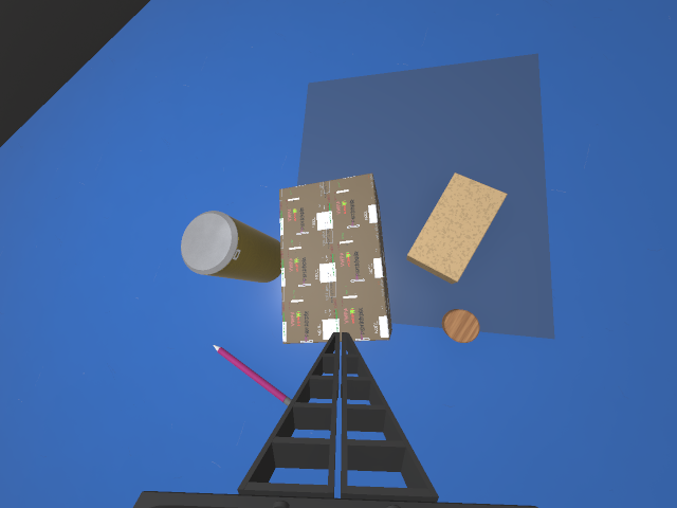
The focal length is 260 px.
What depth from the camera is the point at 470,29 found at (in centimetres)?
36.4

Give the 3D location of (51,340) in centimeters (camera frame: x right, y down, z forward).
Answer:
(-48.9, 14.7, 43.9)

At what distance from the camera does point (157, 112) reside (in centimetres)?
47.8

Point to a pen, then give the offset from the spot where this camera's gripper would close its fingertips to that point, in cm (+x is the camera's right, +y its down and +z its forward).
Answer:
(253, 375), offset (-11.3, 10.6, 17.9)

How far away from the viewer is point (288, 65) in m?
0.427

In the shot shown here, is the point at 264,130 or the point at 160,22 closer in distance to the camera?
the point at 264,130

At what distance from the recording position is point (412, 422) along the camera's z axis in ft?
0.967

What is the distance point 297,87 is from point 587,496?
2.005ft

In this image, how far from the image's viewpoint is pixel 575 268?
11.21 inches

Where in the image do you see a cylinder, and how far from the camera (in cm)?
(460,325), 27.9 cm

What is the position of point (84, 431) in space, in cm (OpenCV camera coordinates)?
(-38.7, 26.9, 39.3)

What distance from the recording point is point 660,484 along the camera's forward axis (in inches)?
9.44

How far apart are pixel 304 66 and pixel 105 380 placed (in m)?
0.587

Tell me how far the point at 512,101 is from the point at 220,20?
527mm

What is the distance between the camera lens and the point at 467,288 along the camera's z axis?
1.000 ft

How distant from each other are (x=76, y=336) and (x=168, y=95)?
0.448m

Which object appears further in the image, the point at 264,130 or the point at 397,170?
the point at 264,130

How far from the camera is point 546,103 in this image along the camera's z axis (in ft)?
1.059

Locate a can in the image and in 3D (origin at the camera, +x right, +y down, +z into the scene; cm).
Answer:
(230, 249), at (-10.4, -0.5, 24.9)

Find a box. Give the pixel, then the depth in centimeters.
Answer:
[333,261], 25.7 centimeters

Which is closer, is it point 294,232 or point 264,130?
point 294,232
